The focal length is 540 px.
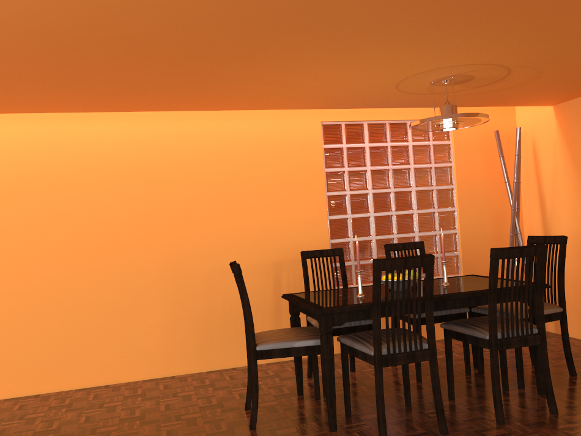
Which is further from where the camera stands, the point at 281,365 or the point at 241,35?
the point at 281,365

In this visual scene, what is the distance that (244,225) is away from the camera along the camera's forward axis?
384 cm

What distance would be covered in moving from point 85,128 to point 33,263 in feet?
3.06

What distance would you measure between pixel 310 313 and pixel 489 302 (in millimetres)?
851

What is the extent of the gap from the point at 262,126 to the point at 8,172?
1.69 m

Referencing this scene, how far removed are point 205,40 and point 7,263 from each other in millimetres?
2211

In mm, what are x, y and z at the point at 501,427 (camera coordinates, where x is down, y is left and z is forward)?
(938, -944, 2404)

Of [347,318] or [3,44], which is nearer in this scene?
[3,44]

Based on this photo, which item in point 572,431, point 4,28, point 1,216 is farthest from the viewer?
point 1,216

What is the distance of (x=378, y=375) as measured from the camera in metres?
2.33

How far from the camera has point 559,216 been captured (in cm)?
401

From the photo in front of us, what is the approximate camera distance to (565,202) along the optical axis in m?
3.94

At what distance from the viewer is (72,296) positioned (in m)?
3.55

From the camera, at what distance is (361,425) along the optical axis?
2.56 m

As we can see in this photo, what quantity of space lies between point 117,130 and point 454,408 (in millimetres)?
2679

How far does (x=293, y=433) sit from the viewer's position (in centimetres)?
251

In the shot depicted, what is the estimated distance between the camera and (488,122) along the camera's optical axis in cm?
435

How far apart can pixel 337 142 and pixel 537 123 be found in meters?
1.57

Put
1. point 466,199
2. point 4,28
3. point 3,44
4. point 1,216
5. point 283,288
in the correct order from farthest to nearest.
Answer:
1. point 466,199
2. point 283,288
3. point 1,216
4. point 3,44
5. point 4,28

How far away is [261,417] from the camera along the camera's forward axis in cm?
275

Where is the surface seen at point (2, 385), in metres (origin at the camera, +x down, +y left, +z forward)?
(1.06, 1.82, 3.43)

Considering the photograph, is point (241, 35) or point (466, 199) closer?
point (241, 35)

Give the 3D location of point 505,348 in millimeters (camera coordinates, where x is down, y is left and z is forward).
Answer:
(605, -993, 2490)
